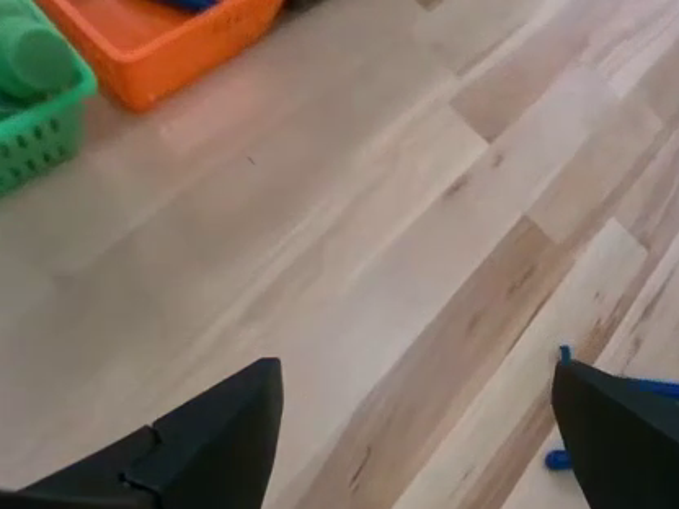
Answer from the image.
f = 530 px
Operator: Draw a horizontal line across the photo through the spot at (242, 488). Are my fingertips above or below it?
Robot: above
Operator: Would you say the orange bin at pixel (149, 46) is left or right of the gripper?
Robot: left
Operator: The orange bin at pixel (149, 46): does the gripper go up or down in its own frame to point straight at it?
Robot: up
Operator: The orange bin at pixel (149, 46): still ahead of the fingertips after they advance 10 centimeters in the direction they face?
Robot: yes
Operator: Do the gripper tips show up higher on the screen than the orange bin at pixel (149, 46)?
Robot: no
